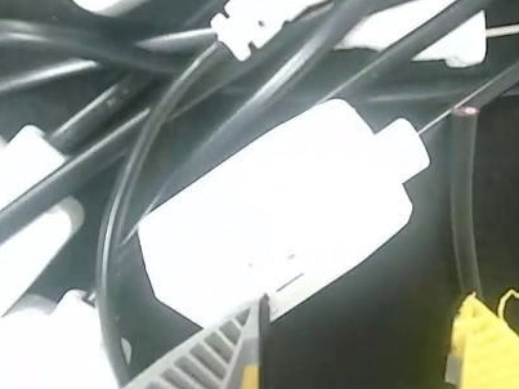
What is the length of the white plug at its widest or tallest, whichever is longer (cm)? Use a full sentence.
Measured end to end, the white plug is approximately 6.0 cm.
Guess how far the white plug is from the lens. In cm, please. Tell me briefly.
The camera depth at the white plug is 11.1 cm.
